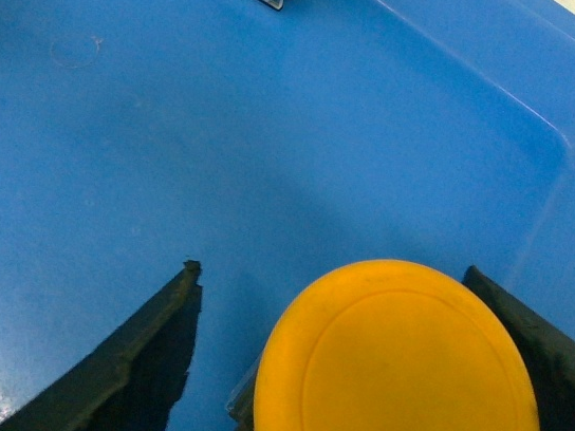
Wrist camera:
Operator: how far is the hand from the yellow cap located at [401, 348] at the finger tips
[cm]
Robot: 3.4 centimeters
